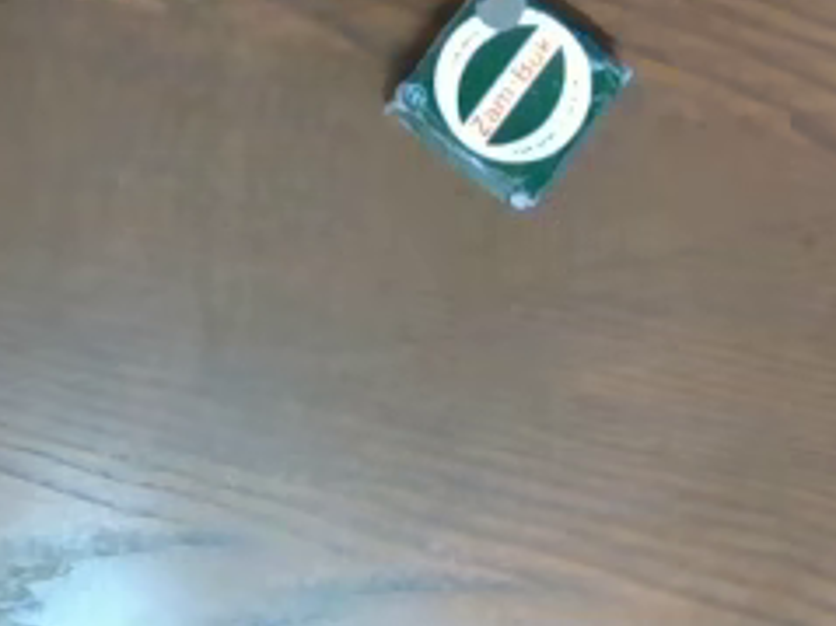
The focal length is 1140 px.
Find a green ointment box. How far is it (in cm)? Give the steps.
Location: (519, 78)
Endpoints: (453, 161), (566, 10)
Size in pixels = sqrt((566 - 453)^2 + (161 - 10)^2) = 189 px
Actual size ≈ 6.8 cm
Distance = focal length * actual size / size in pixels = 1140 * 6.8 / 189 = 41.0 cm
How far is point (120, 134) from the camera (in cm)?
41.8
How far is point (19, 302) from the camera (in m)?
0.410
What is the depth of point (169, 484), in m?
0.409
